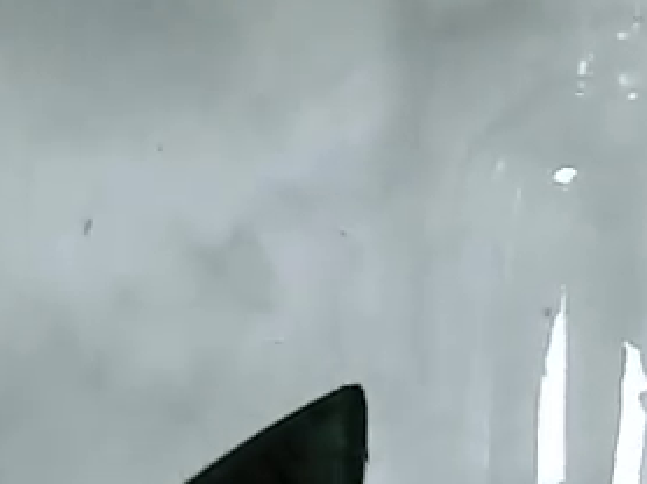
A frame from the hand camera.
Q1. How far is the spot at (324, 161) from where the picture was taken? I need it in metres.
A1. 0.177 metres

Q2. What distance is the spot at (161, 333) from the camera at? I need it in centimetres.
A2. 18.2 centimetres

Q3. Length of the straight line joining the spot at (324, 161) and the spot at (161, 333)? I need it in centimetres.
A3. 4.0 centimetres

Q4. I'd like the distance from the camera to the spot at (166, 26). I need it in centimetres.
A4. 17.3 centimetres

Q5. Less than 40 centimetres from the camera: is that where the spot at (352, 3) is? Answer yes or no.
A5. yes

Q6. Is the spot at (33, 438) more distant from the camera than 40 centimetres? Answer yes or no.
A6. no

